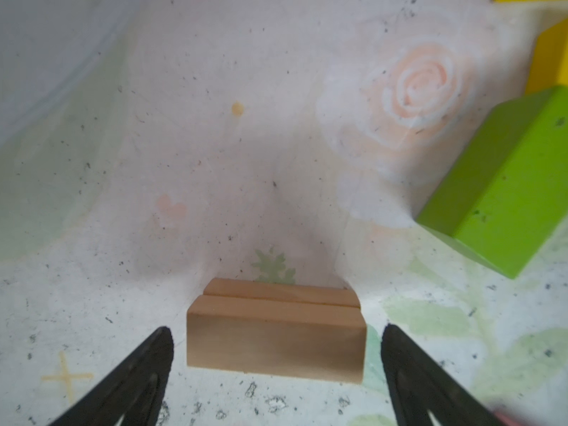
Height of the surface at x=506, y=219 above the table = 3 centimetres
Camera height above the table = 12 centimetres
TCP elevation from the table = 3 centimetres
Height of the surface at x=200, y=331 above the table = 3 centimetres
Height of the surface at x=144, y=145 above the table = 0 centimetres
